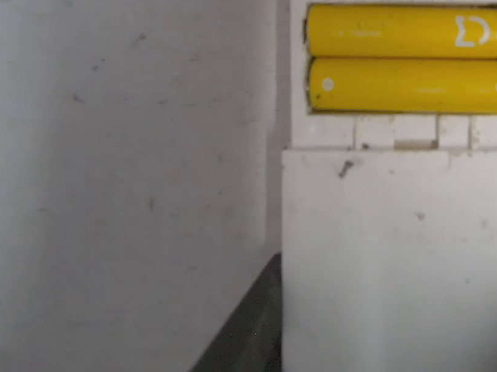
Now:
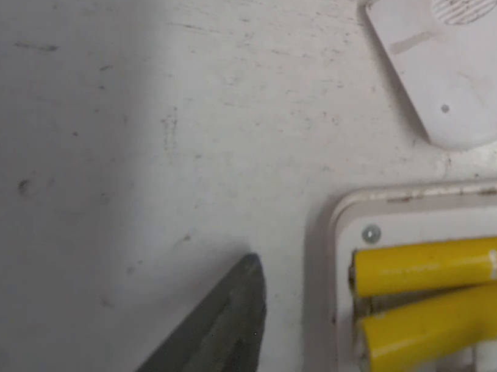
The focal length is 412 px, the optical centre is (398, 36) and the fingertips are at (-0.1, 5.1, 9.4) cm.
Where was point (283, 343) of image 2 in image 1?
[241, 140]
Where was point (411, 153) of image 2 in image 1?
out of view
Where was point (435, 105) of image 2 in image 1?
out of view
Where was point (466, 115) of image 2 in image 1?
out of view
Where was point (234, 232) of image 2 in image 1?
[185, 31]
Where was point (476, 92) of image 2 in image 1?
out of view
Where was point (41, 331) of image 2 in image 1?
[25, 123]
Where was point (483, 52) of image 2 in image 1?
out of view
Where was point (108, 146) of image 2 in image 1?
out of view
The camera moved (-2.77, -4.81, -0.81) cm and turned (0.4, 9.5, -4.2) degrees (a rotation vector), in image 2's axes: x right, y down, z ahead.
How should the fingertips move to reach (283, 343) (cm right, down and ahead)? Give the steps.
Same point in image 1: (241, 140)
Lens distortion: small
With the camera's turn undone = (241, 140) rotated by (-0.4, -9.5, 4.2) degrees = (148, 137)
Disparity in y = 137 - 343 = -206 px
Pixels from centre = 137 - 36 = 101 px
Depth = (focal length * move down - pixels from centre * move ahead) / disparity = (412 * (-4.81) - 101 * (-0.81)) / (-206) = (-1981.72 - (-81.81)) / (-206) = -1899.91 / (-206) = 9.2 cm
Right of the camera ≈ -2.6 cm
Down from the camera ≈ 6.5 cm
From the fingertips = (right, down, depth) - fingertips = (-2.6, 6.5, 9.2) - (-0.1, 5.1, 9.4) = (-2.5, 1.4, -0.2) cm
Between the fingers? maybe
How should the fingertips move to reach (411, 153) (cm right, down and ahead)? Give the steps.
Same point in image 1: out of view, so can't triangulate
Estimated depth ≈ 10.2 cm
Right of the camera ≈ 0.3 cm
Down from the camera ≈ 2.7 cm
From the fingertips = (right, down, depth) - fingertips = (0.3, 2.7, 10.2) - (-0.1, 5.1, 9.4) = (0.4, -2.4, 0.8) cm
Between the fingers? no
